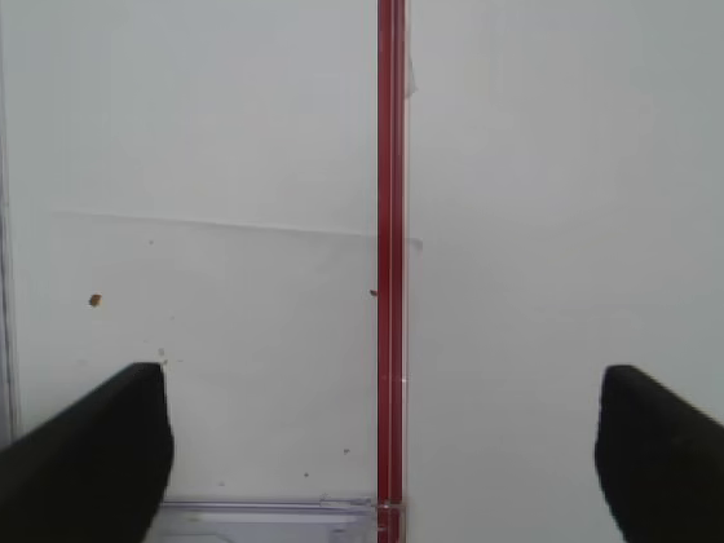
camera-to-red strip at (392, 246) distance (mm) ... 258
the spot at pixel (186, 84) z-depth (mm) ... 252
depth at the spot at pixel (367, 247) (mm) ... 258
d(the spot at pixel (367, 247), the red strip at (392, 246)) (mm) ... 10
